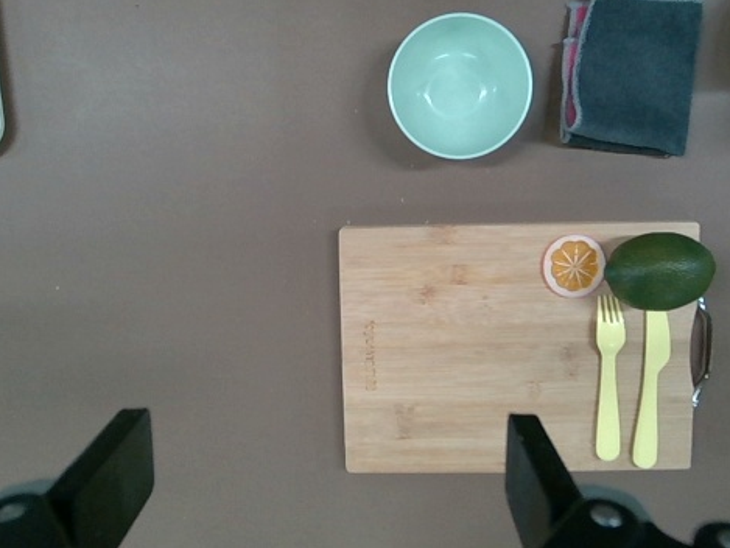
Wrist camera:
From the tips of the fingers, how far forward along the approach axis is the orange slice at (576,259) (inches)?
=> 14.9 in
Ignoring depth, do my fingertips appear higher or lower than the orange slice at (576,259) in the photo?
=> lower
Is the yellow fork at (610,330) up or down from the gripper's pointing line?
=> down
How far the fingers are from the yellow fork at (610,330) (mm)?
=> 446 mm
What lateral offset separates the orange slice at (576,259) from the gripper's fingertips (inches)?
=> 7.8 in to the right
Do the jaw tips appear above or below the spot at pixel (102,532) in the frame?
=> above
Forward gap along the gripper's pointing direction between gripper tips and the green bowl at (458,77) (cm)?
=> 39.1 cm
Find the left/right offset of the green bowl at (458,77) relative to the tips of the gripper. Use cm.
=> 8.9 cm to the right
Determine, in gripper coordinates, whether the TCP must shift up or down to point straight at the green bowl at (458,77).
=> up
